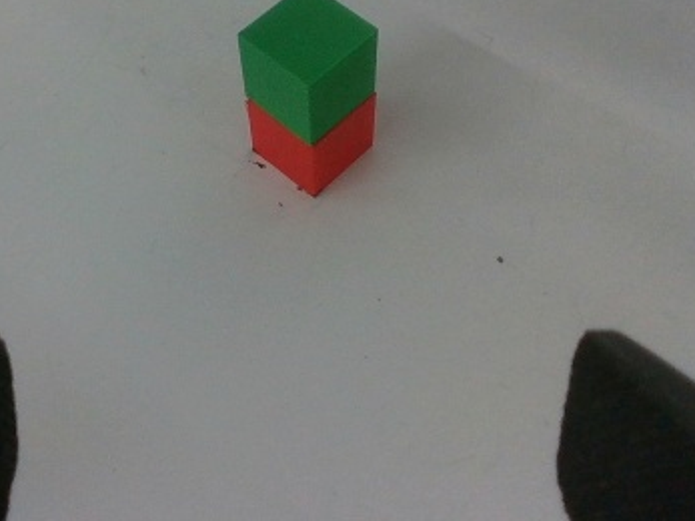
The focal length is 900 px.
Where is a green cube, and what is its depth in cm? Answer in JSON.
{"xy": [309, 47], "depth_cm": 43.4}
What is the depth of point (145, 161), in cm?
52.8
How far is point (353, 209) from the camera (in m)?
0.499
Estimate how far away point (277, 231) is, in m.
0.495
